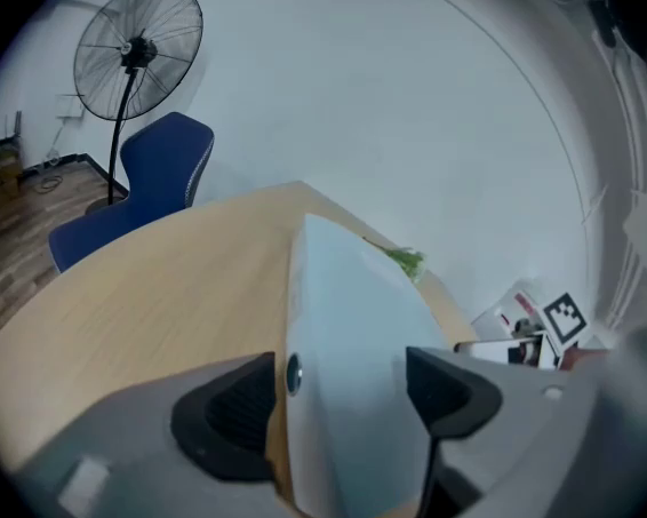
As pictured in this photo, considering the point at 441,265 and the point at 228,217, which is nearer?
the point at 228,217

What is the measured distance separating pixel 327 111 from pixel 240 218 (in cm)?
68.2

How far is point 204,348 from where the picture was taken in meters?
0.120

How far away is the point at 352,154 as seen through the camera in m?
0.708

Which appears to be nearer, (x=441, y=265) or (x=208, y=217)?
(x=208, y=217)

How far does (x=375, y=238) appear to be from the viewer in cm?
73.4

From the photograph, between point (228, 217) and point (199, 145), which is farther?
point (199, 145)

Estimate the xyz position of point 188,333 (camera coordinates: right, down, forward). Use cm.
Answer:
(-11.7, 6.2, 12.1)

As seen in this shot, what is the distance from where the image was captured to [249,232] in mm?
279

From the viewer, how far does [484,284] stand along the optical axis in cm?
92.2

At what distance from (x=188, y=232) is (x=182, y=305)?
11.8cm

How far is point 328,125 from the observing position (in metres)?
0.658

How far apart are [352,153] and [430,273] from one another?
0.751 meters

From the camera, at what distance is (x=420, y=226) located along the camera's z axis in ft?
2.681

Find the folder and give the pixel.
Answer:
[353, 343]

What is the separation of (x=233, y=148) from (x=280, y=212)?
654 millimetres

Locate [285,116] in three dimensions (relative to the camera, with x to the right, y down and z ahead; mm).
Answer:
(-180, -648, 656)

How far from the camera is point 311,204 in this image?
600mm
